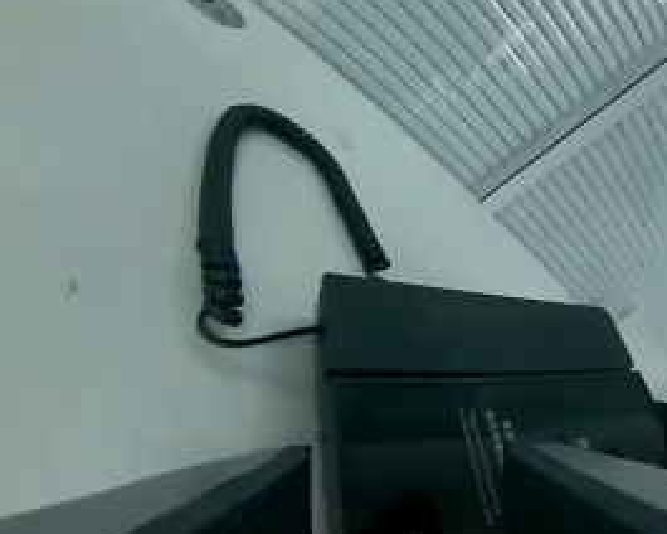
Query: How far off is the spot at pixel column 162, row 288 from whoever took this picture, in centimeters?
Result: 14.3 cm
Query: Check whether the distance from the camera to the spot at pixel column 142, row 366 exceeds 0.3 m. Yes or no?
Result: No
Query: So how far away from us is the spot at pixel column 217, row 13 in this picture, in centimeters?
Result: 29.8 cm
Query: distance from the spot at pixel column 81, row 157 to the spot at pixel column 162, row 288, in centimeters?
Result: 6.6 cm
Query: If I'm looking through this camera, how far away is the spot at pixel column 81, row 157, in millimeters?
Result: 145 mm
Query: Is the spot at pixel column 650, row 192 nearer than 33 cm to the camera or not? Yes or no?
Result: No
